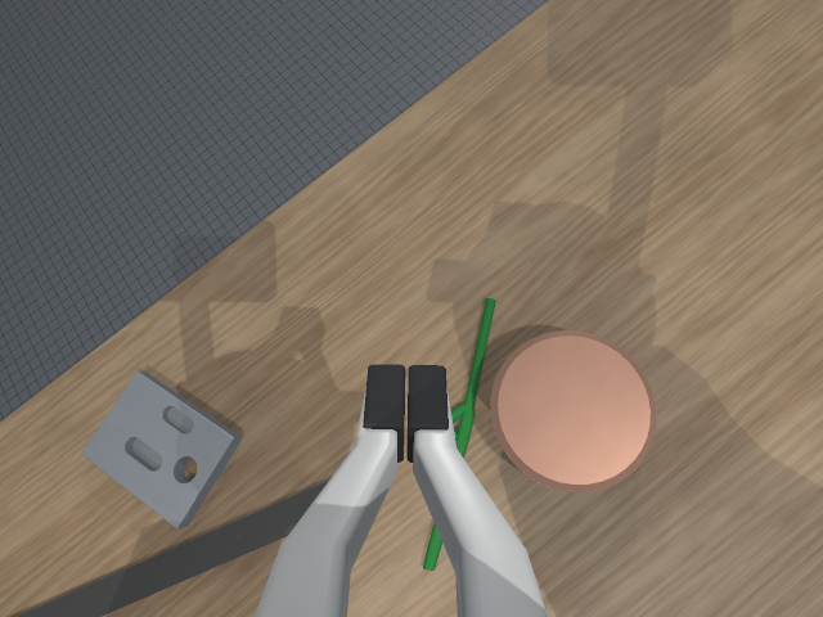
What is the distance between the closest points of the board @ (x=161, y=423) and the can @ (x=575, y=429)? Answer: 159 millimeters
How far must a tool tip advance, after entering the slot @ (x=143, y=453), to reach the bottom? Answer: 7 millimeters
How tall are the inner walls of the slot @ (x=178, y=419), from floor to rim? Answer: 5 millimeters
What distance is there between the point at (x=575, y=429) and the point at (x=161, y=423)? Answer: 254 millimeters
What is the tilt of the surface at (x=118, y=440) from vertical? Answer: 88 degrees
